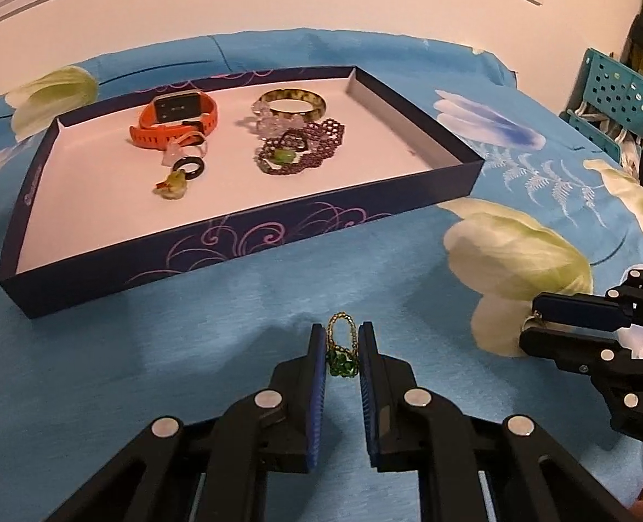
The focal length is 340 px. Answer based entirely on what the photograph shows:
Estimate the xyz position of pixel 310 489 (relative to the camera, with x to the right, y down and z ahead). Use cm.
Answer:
(-0.5, 8.4, 10.3)

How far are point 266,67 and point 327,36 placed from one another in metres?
0.093

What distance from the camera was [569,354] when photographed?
12.4cm

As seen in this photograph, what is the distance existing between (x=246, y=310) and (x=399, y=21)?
46.7cm

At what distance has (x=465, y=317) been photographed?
160mm

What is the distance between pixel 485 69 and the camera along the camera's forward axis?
0.490m

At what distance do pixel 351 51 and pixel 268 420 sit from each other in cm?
44.3

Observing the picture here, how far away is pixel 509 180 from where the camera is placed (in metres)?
0.252

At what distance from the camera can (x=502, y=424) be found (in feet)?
0.218

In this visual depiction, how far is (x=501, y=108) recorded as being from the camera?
0.373m

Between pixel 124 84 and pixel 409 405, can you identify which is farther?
pixel 124 84

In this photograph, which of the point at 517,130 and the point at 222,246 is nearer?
the point at 222,246

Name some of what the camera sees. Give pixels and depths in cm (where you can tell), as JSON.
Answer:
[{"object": "mottled amber bangle", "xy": [291, 104]}, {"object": "small beaded ring", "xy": [340, 344]}, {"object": "green-and-yellow pendant", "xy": [172, 187], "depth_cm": 18.4}, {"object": "dark beaded bracelet", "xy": [307, 147]}, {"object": "shallow navy box lid", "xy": [239, 231], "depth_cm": 15.4}, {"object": "bedspread", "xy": [117, 387], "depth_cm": 11.7}]

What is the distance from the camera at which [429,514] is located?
0.048 metres

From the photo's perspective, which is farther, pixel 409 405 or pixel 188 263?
pixel 188 263

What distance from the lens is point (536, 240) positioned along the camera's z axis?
0.204 metres

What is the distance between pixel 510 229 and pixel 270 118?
19.6 cm

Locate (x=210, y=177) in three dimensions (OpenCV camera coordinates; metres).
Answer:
(-0.072, -0.054, 0.207)
